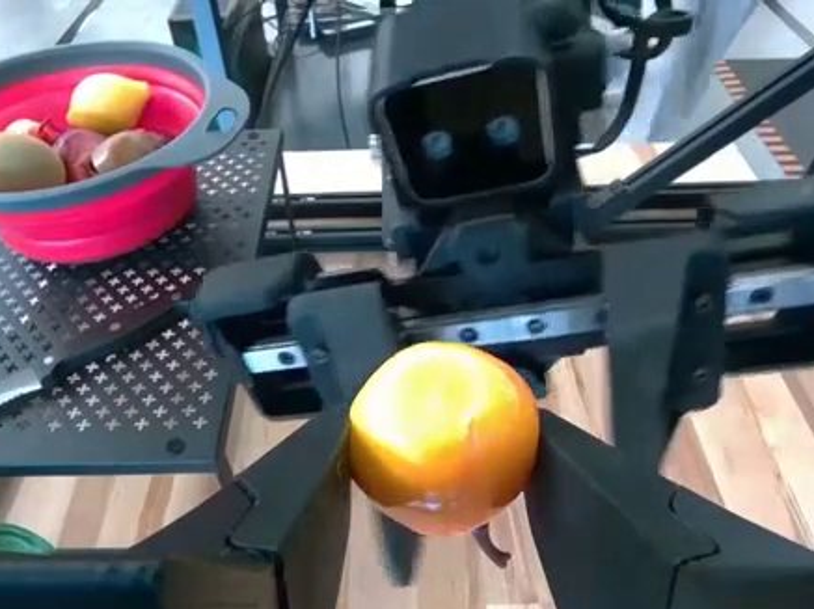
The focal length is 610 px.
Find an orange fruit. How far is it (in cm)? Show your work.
Location: (442, 412)
Edges: (376, 502), (511, 367)
Apparent size = √((511 − 376)² + (502 − 367)²) = 191 px
Physical size ≈ 3.0 cm
Depth = focal length × physical size / apparent size = 610 × 3.0 / 191 = 9.6 cm
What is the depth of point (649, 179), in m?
0.56
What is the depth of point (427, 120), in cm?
15.6
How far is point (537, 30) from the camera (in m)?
0.15
